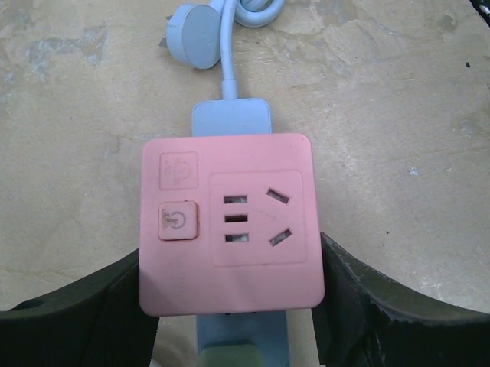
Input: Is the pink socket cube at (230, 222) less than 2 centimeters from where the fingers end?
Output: No.
